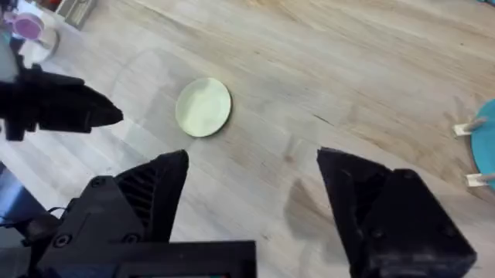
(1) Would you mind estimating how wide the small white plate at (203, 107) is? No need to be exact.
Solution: 0.11m
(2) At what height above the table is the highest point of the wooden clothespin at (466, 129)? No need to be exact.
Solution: 0.04m
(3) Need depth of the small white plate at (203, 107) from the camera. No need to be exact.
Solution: 0.53m
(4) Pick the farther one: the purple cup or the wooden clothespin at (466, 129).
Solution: the purple cup
